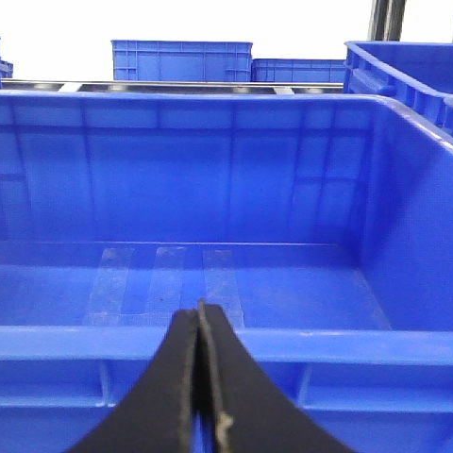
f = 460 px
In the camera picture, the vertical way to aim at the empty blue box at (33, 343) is down.
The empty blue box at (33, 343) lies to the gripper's left.
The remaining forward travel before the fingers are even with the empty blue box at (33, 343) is 1.2 inches.
